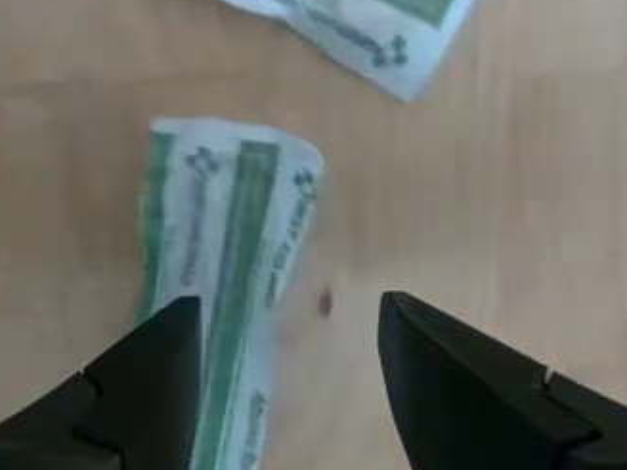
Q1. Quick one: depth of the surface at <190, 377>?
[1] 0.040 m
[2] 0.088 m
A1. [2] 0.088 m

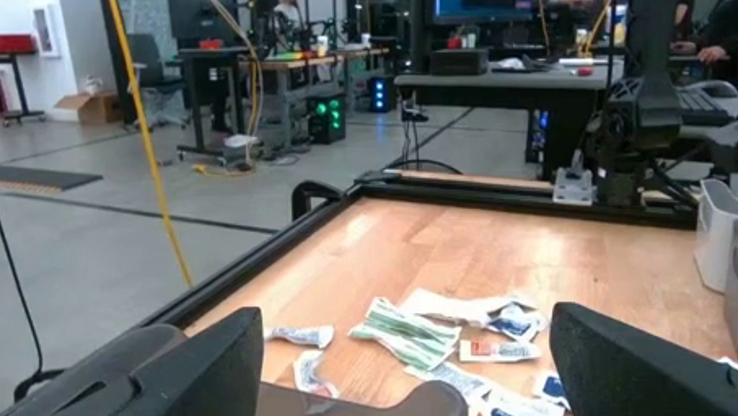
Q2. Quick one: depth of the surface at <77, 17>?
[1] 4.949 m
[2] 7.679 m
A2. [1] 4.949 m

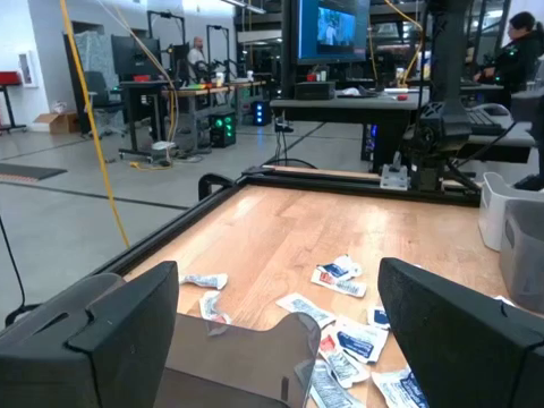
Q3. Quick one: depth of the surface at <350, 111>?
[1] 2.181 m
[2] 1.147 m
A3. [2] 1.147 m

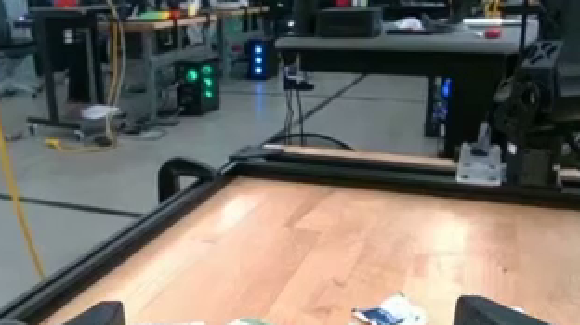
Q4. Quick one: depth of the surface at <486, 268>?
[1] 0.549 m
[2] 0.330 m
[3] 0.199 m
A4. [1] 0.549 m

